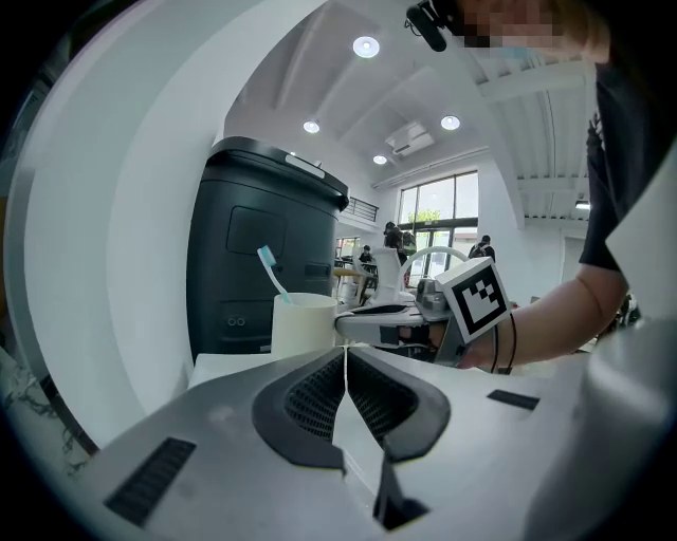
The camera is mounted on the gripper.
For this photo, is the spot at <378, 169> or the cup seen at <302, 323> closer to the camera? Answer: The cup seen at <302, 323>.
